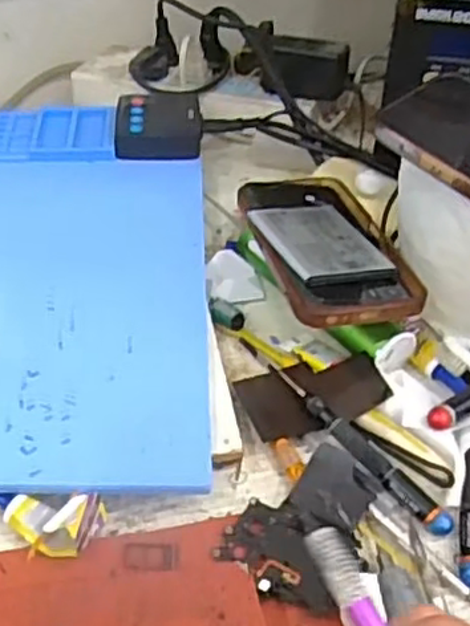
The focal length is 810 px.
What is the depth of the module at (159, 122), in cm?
66.4
